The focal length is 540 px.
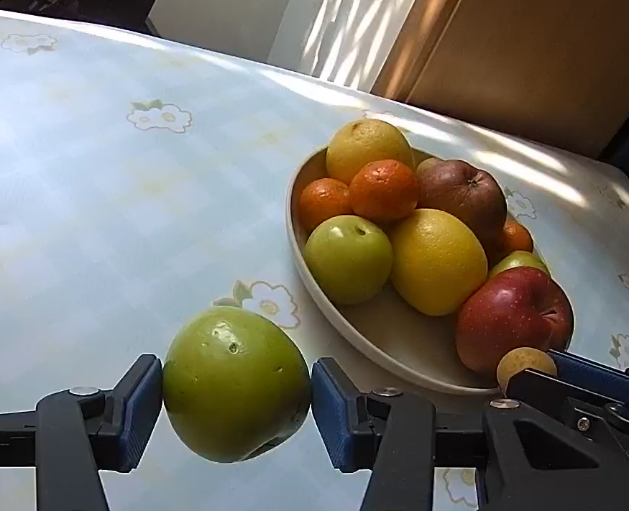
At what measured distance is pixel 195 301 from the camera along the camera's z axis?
270 mm

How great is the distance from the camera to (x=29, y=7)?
1.615 ft

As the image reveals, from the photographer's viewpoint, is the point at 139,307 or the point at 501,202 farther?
the point at 501,202

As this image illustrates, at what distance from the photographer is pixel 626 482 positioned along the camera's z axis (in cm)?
6.7

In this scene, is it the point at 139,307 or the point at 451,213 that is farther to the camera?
the point at 451,213

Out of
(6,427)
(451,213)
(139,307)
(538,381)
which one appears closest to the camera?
(6,427)

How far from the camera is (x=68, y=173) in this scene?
291mm

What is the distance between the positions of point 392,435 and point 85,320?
192 mm

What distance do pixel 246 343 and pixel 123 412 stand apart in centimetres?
4.3

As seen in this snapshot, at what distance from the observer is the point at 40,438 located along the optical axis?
0.080m

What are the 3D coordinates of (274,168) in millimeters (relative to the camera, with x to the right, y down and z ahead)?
(-26, -59, 361)

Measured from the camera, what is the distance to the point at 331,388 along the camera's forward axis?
127mm

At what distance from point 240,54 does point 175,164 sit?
0.892 m

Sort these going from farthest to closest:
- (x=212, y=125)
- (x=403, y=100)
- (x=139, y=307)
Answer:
(x=403, y=100) > (x=212, y=125) > (x=139, y=307)

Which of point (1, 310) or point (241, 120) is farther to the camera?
point (241, 120)

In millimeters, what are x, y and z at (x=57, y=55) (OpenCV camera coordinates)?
(-195, -155, 360)

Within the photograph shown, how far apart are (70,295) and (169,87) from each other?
0.666 ft

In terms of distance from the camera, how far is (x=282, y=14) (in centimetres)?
106.8

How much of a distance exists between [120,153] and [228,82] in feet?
0.438

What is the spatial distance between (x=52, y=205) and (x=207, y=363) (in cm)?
18.9

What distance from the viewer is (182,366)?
0.137 meters

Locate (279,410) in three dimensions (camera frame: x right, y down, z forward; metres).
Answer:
(-0.008, 0.041, 0.137)

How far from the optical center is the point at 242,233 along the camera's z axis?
0.312m
